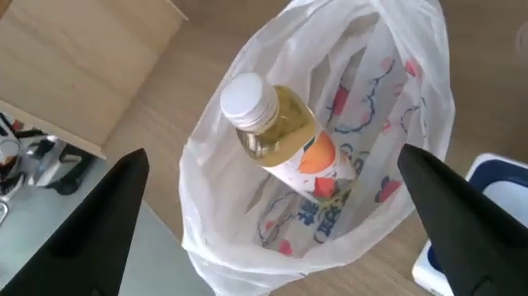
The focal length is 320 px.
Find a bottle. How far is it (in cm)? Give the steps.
Pixel: (287, 141)
Endpoints: (255, 162), (314, 116)
Apparent size = sqrt((314 - 255)^2 + (162 - 116)^2) = 75 px
Physical size: about 5.8 cm
Depth = focal length * physical size / apparent size = 320 * 5.8 / 75 = 24.7 cm
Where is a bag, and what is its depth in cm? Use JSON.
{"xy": [354, 52], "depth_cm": 39.1}
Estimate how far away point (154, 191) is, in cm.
52.7
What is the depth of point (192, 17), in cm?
65.3
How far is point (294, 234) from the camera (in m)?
0.358
